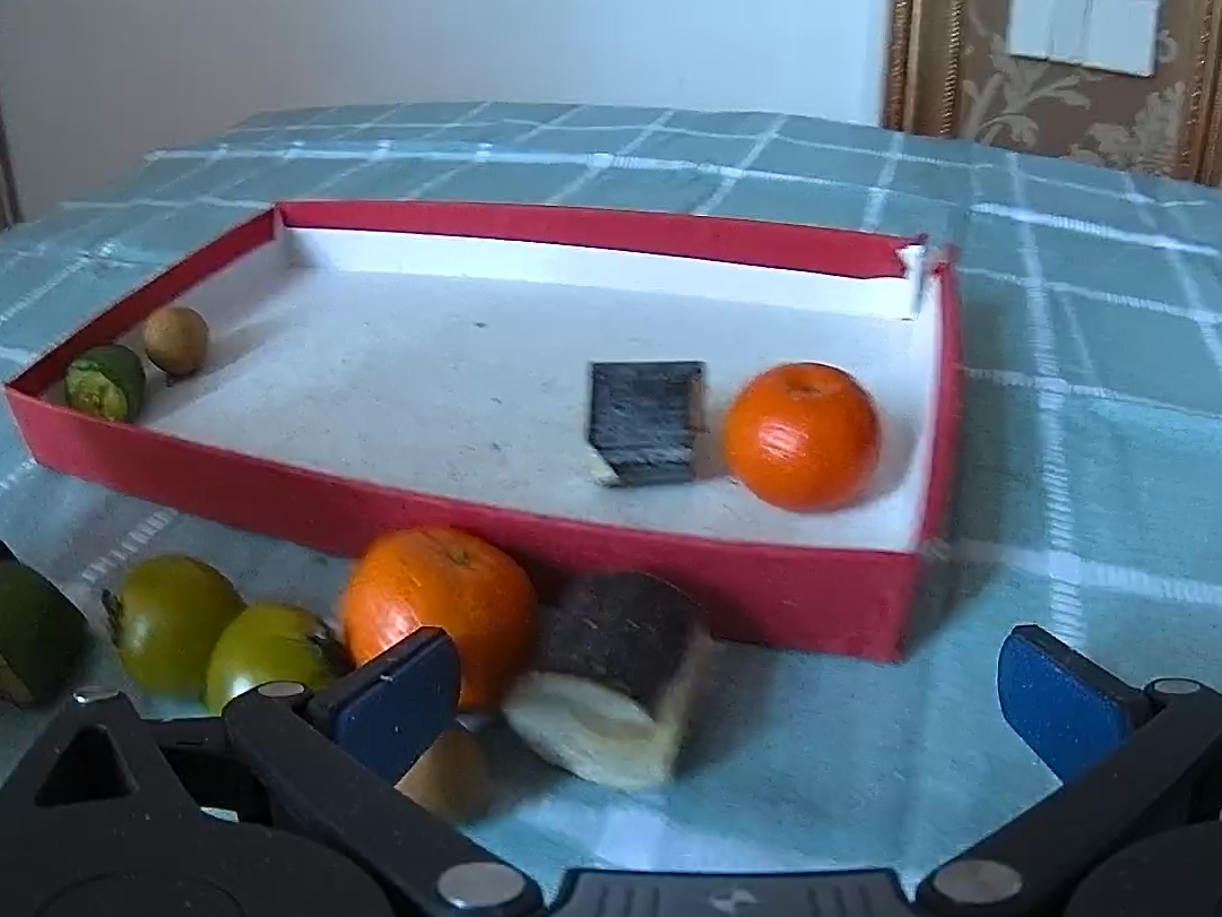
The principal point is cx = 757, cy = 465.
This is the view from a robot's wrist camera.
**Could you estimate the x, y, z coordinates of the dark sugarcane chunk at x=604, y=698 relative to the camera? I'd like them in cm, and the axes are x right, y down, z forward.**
(-2.3, 4.8, 14.9)

